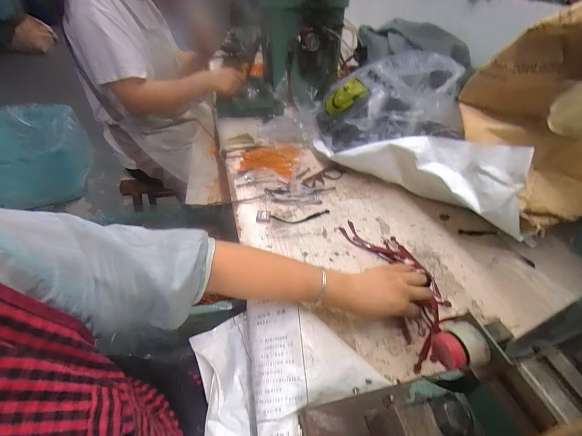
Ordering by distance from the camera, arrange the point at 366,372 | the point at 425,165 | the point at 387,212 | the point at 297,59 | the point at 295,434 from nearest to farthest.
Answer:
1. the point at 295,434
2. the point at 366,372
3. the point at 425,165
4. the point at 387,212
5. the point at 297,59

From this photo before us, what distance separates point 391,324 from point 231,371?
26.5cm

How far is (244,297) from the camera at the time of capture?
390 millimetres

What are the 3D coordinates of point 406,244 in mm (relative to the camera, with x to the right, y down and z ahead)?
(238, 55, 558)

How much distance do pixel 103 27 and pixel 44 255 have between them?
30.45 inches

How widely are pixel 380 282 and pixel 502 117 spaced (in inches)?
16.92

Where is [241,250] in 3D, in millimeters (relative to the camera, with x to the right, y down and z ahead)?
(-68, 45, 374)

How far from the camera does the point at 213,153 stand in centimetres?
107.2

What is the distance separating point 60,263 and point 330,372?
1.084 feet

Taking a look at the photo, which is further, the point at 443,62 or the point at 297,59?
the point at 297,59

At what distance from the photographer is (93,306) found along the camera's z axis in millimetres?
232

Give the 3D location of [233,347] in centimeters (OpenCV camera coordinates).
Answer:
(-9.7, 22.0, 45.9)

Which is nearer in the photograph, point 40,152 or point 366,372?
point 366,372

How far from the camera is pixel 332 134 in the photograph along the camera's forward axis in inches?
27.72

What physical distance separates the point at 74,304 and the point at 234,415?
29.1cm

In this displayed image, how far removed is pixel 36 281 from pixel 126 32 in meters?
0.843

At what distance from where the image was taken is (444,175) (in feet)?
1.677

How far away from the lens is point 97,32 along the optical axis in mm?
695

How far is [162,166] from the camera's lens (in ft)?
3.220

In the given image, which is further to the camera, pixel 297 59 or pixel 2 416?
pixel 297 59

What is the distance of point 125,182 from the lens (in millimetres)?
1098

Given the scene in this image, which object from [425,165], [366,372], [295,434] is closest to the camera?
[295,434]

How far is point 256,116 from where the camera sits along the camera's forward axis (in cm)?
91.7
